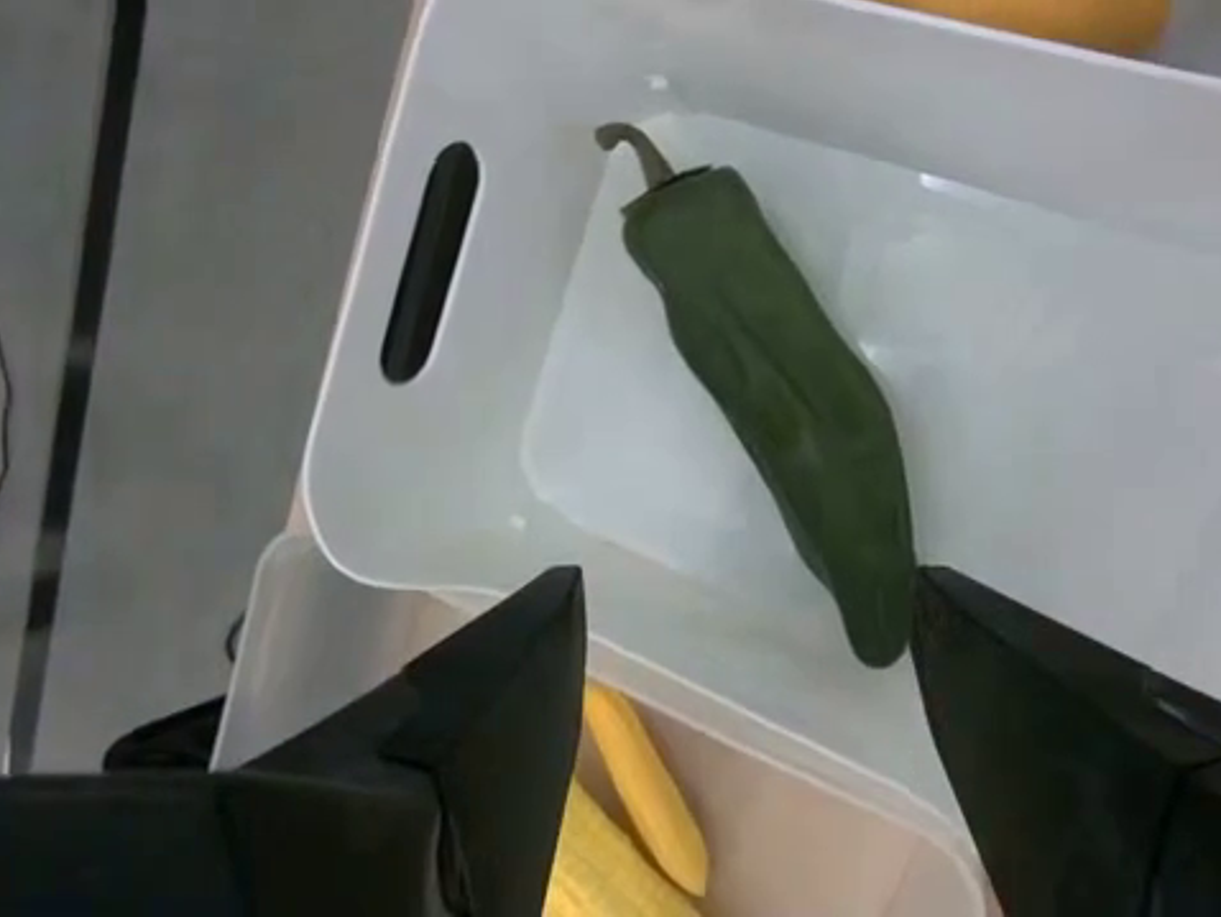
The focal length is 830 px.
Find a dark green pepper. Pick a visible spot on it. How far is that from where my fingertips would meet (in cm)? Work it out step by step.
Where the fingertips would meet: at (749, 609), depth ≈ 11.0 cm
Dark green pepper: at (780, 420), depth ≈ 19.3 cm
Ahead = object depth − fingertip depth = 19.3 − 11.0 = 8.3 cm
Right of the fingertips ≈ 1.5 cm
Down from the fingertips ≈ -3.0 cm
Total distance = √(ahead² + right² + down²) = √(8.3² + 1.5² + (-3.0)²) = 9.0 cm
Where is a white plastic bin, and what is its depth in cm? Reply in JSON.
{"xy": [1176, 333], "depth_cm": 19.2}
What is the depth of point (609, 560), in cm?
23.4
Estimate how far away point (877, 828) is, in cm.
22.8
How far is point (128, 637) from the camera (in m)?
1.573
